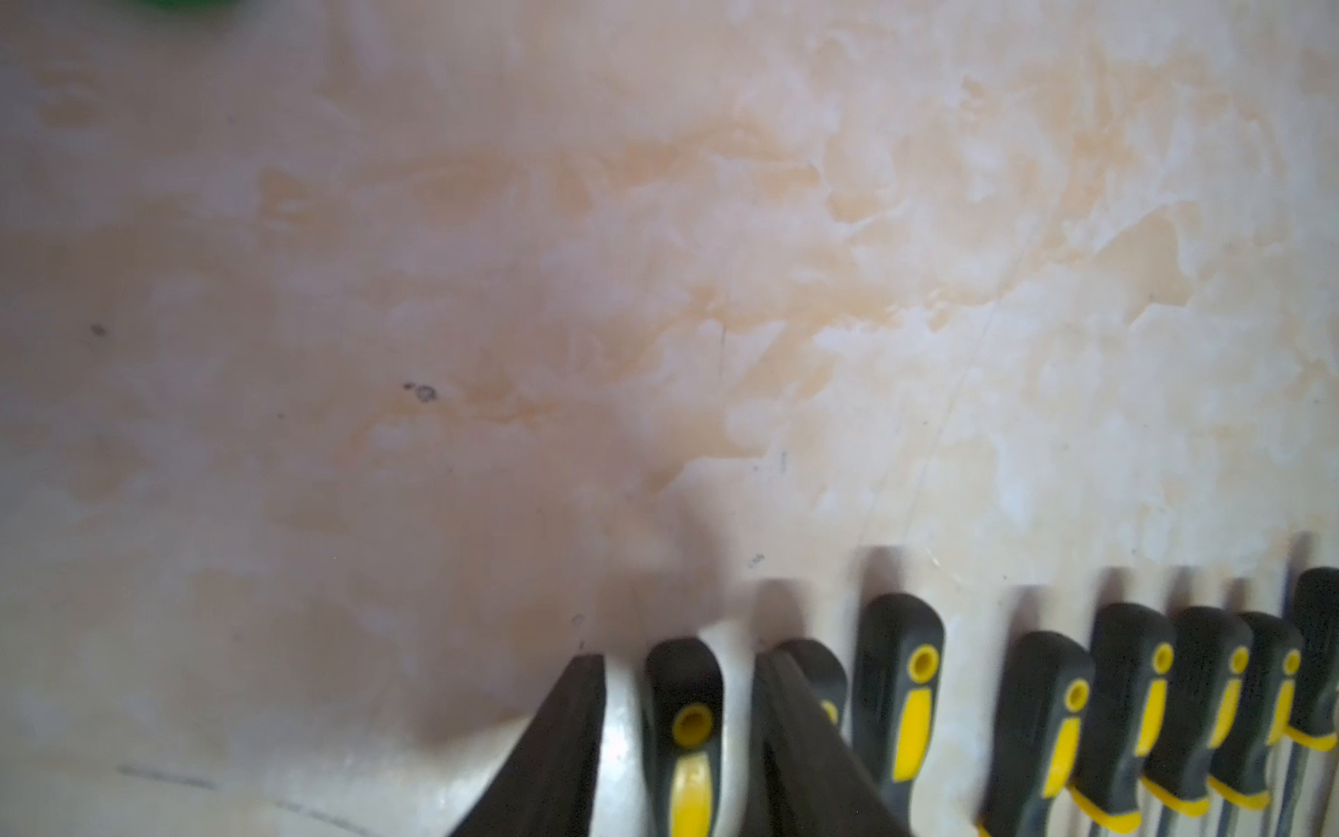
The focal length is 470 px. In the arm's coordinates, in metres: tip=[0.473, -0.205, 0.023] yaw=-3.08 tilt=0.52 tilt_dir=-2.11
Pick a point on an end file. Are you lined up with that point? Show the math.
End file: pixel (685, 725)
Spot straight below the gripper: (677, 678)
Gap right in the picture ≈ 0.001 m
Gap up in the picture ≈ -0.008 m
Picture right, in the arm's axes = (cos(yaw), sin(yaw)) = (cos(-3.08), sin(-3.08)) = (-0.998, -0.062)
Picture up, in the arm's axes = (-sin(yaw), cos(yaw)) = (0.062, -0.998)
Move = gap right * picture right + gap up * picture up = 0.001 * (-0.998, -0.062) + (-0.008) * (0.062, -0.998) = (-0.001, 0.008) m
New position = tip + move = (0.473, -0.205) + (-0.001, 0.008) = (0.472, -0.197) m
Length of the move = sqrt((-0.001)^2 + 0.008^2) = 0.008 m
Lined up (within 0.02 m)? 0.008 < 0.02, so yes
